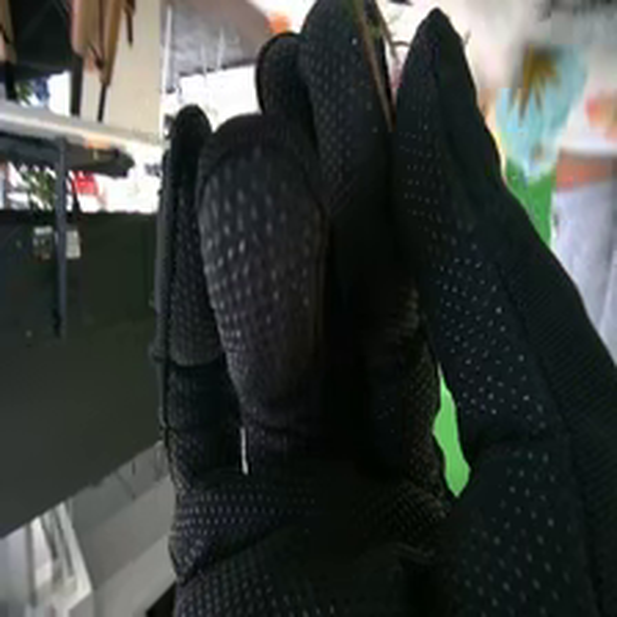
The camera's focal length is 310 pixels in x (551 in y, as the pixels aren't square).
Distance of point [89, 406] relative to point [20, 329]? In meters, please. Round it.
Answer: 0.16 metres.
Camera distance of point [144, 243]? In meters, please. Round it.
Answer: 0.81 metres.
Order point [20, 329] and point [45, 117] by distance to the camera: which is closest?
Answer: Point [45, 117].
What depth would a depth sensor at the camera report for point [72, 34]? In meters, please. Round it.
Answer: 0.63 metres.
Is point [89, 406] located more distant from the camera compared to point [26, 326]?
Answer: Yes.
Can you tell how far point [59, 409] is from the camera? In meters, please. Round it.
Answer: 0.68 metres.
